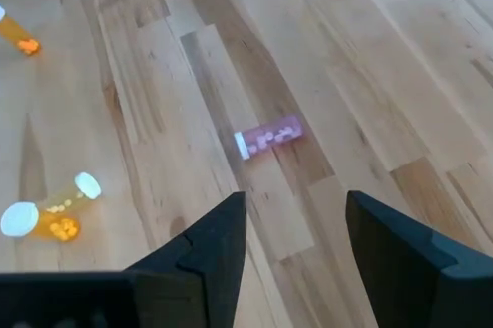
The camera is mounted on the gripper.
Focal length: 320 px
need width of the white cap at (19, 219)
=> 1.1 in
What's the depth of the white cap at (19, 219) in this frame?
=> 9.8 in
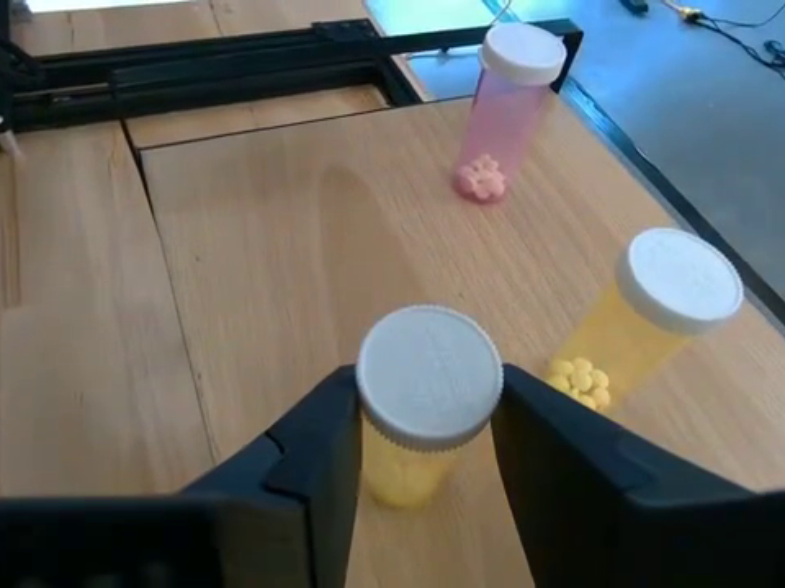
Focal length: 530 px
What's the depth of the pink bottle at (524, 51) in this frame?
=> 6.6 in
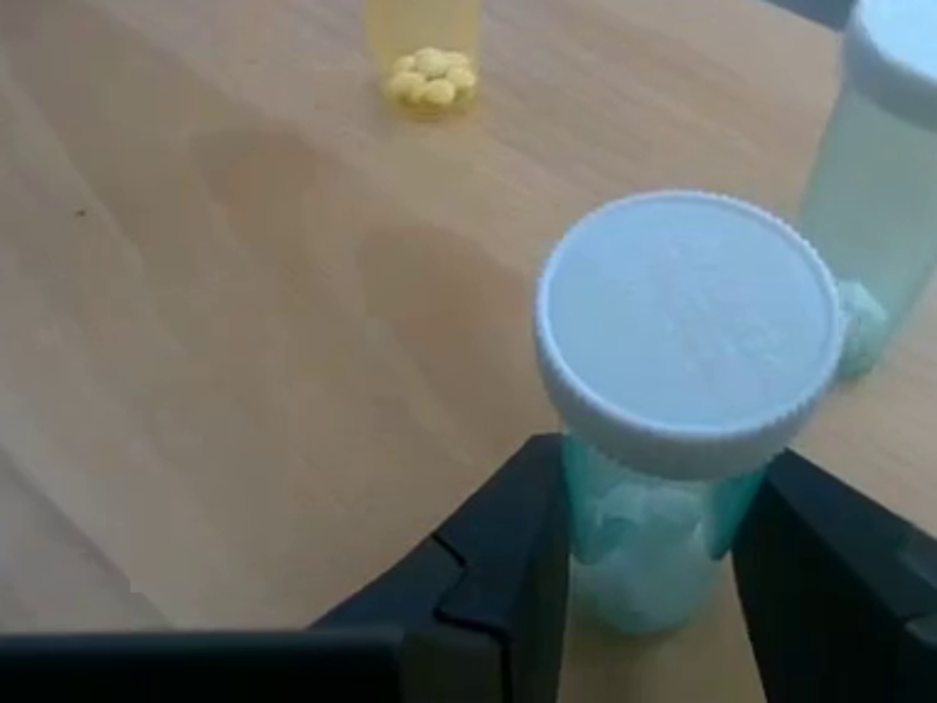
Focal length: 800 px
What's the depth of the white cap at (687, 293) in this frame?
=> 2.7 in
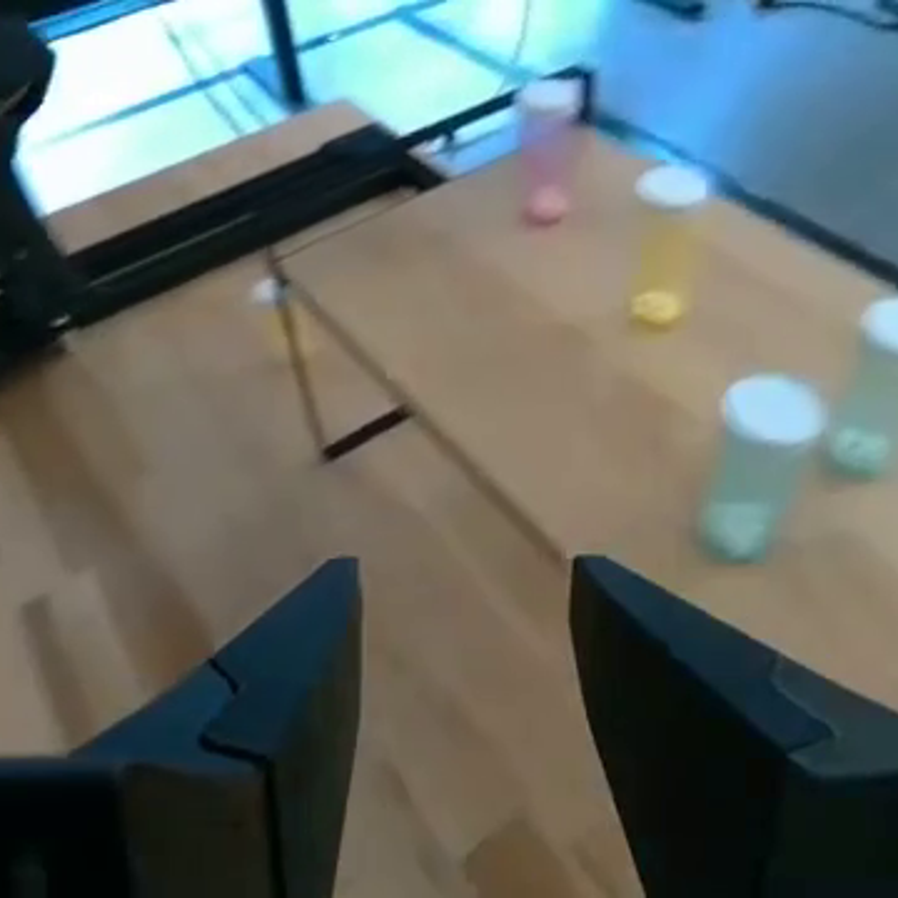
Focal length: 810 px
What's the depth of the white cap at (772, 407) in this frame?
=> 8.8 in
